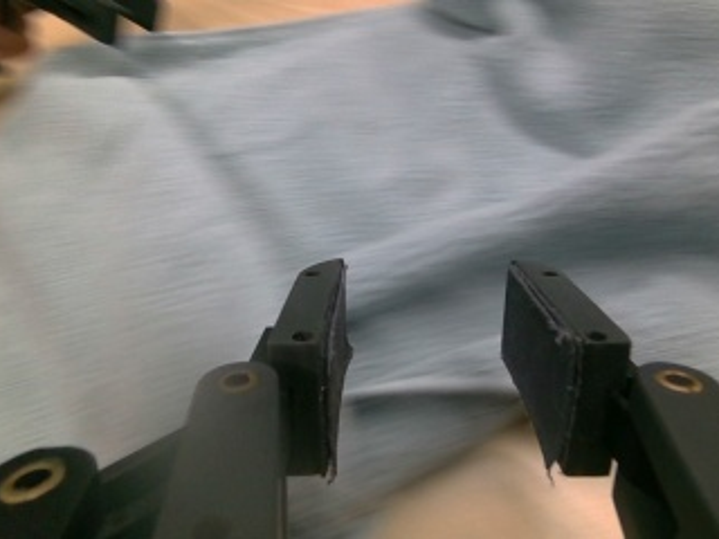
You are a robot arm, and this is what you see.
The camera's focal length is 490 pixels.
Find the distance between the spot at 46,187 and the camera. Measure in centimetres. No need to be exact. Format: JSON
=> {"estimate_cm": 27}
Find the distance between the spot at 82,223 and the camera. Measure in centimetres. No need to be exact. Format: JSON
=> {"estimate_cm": 25}
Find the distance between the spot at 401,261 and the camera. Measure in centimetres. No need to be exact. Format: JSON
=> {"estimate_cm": 19}
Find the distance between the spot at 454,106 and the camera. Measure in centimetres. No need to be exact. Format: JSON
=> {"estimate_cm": 24}
